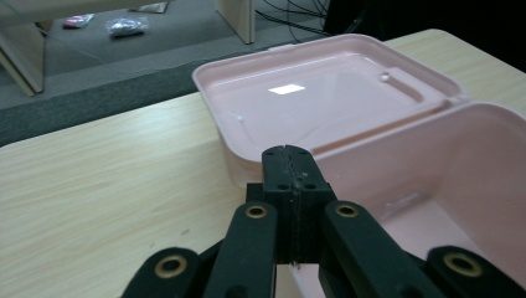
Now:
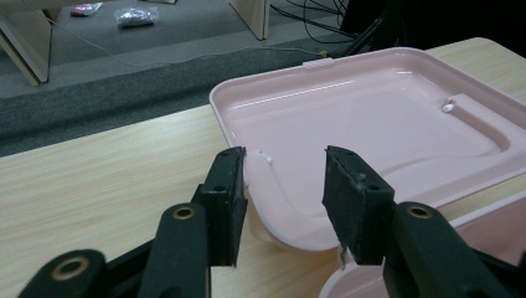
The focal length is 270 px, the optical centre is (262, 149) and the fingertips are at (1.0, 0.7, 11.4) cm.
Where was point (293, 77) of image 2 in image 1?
[261, 60]
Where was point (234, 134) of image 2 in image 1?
[215, 104]
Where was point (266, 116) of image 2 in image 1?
[239, 90]
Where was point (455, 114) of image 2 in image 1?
[390, 83]
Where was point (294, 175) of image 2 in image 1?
[260, 129]
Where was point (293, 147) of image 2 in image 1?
[260, 110]
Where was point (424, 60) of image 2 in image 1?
[368, 43]
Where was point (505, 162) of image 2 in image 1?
[418, 109]
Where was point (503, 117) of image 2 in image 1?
[423, 81]
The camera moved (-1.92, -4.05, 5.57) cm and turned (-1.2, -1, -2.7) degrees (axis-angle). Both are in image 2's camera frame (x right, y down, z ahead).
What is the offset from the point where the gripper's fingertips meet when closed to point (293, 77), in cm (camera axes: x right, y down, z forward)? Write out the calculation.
In image 1: (261, 60)
Lens distortion: small
Corrected for the turn = (261, 60) rotated by (1.2, 1, 2.7) degrees = (270, 54)
Disparity in x = 270 − 293 = -23 px
Pixels from centre = 270 − 262 = 8 px
Depth = (focal length × move right − pixels from centre × move ahead) / disparity = (270 × (-1.92) − 8 × 5.57) / (-23) = (-518.4 − 44.56) / (-23) = -562.96 / (-23) = 24.5 cm
Right of the camera = (x − centre x) × depth / focal length = (293 − 262) × 24.5 / 270 = 2.8 cm
Down from the camera = (y − centre y) × depth / focal length = (77 − 149) × 24.5 / 270 = -6.5 cm
From the fingertips = (right, down, depth) − fingertips = (2.8, -6.5, 24.5) − (1.0, 0.7, 11.4) = (1.8, -7.2, 13.1) cm
Would the fingertips close on that exact spot? no
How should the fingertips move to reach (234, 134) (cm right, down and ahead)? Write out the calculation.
In image 1: (215, 104)
Lens distortion: small
Corrected for the turn = (215, 104) rotated by (1.2, 1, 2.7) degrees = (222, 96)
Disparity in y = 96 − 134 = -38 px
Pixels from centre = 96 − 149 = -53 px
Depth = (focal length × move down − pixels from centre × move ahead) / disparity = (270 × (-4.05) − (-53) × 5.57) / (-38) = (-1093.5 − (-295.21)) / (-38) = -798.29 / (-38) = 21.0 cm
Right of the camera = (x − centre x) × depth / focal length = (234 − 262) × 21.0 / 270 = -2.2 cm
Down from the camera = (y − centre y) × depth / focal length = (134 − 149) × 21.0 / 270 = -1.2 cm
From the fingertips = (right, down, depth) − fingertips = (-2.2, -1.2, 21.0) − (1.0, 0.7, 11.4) = (-3.2, -1.9, 9.6) cm
Would the fingertips close on that exact spot? no
